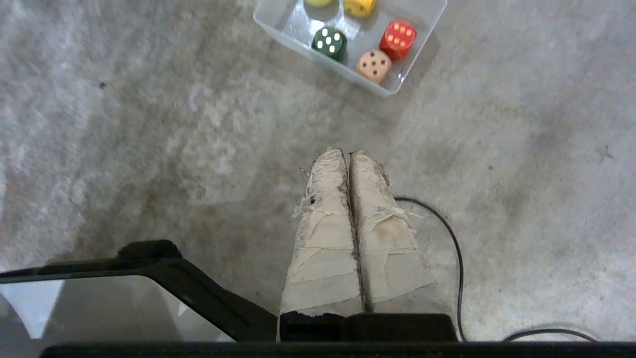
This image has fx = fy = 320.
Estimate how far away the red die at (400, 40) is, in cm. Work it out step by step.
Physical size ≈ 4.9 cm
Opposite edges: (384, 32), (411, 47)
Size in the image = √((411 − 384)² + (47 − 32)²) = 31 px
Distance from the camera = focal length × physical size ÷ size in the image = 320 × 4.9 ÷ 31 = 50.6 cm
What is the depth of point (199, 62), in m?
0.60
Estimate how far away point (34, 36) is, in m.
0.62
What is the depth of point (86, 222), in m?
0.62
